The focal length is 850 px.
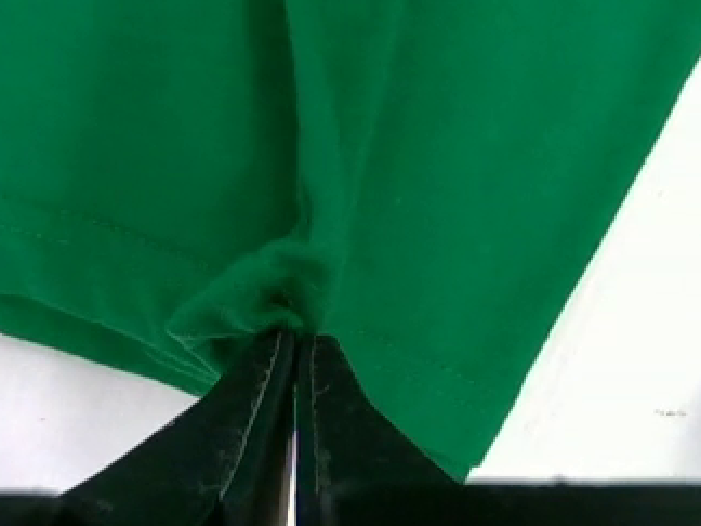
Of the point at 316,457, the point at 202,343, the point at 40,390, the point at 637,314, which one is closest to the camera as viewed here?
the point at 316,457

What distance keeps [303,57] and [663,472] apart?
156mm

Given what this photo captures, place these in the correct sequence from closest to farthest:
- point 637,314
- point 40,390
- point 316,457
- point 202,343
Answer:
point 316,457 → point 202,343 → point 40,390 → point 637,314

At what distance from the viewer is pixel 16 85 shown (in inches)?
6.06

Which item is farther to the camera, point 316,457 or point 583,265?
point 583,265

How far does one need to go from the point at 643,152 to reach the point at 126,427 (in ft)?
0.432

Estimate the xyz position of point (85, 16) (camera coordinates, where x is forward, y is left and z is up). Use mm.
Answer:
(152, 48, 45)

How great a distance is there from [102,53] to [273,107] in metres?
0.033

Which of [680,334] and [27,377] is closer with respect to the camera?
[27,377]

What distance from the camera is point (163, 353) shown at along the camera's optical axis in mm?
178

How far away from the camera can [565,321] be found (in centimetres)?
20.7

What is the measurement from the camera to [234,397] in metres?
0.110

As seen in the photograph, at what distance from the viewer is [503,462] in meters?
0.220

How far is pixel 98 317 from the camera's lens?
0.560ft

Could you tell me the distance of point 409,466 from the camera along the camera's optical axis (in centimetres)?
8.9

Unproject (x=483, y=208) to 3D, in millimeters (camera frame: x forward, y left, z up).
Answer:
(186, -29, 12)

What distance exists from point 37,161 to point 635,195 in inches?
5.18

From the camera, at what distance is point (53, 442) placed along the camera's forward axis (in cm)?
18.7

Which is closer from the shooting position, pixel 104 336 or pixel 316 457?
pixel 316 457

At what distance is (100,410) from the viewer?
18.7cm

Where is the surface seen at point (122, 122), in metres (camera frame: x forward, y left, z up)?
(0.161, 0.044, 0.027)

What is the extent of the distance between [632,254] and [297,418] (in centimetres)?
12.3
